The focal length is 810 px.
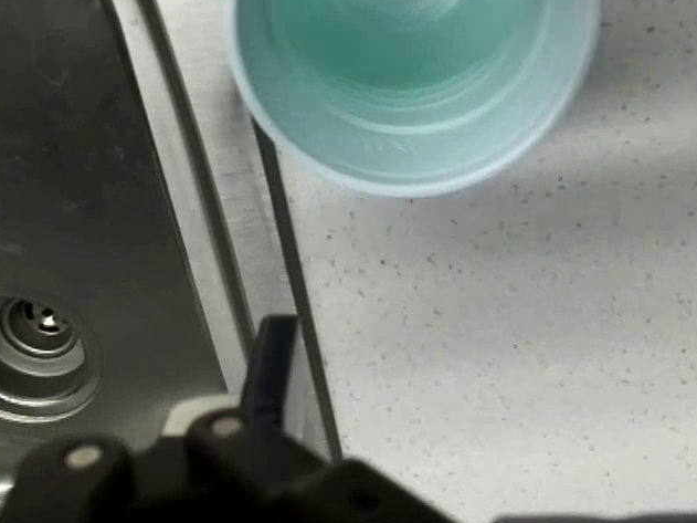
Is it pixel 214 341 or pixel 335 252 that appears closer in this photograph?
pixel 335 252

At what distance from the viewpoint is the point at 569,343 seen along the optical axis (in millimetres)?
389

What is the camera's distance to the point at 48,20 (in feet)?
1.452

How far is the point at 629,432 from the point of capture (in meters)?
0.417

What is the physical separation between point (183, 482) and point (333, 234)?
0.254m

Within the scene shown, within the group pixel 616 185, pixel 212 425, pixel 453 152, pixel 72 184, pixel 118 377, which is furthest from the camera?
pixel 118 377

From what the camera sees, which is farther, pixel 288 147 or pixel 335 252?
pixel 335 252

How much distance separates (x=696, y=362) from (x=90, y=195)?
0.358m

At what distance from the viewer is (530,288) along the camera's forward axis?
37.4cm

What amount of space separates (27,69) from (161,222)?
0.117 meters

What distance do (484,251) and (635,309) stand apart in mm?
80

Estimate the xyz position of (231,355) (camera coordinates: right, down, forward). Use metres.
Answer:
(-0.057, 0.046, 0.398)

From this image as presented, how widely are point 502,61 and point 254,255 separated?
0.513ft

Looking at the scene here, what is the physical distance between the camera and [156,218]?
0.505 meters

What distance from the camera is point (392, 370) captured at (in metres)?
0.399

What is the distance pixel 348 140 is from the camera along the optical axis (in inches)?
9.19

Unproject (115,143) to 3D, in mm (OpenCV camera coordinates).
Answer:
(-138, -70, 481)

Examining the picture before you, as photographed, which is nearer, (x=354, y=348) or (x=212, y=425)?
(x=212, y=425)

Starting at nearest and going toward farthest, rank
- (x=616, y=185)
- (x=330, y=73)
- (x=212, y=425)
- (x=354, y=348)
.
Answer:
(x=212, y=425)
(x=330, y=73)
(x=616, y=185)
(x=354, y=348)

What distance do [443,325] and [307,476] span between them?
29.1 centimetres

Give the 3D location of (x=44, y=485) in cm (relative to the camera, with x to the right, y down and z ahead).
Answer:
(-3.8, 2.8, 10.1)

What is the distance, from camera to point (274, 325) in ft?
0.497

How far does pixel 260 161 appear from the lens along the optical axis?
0.342m
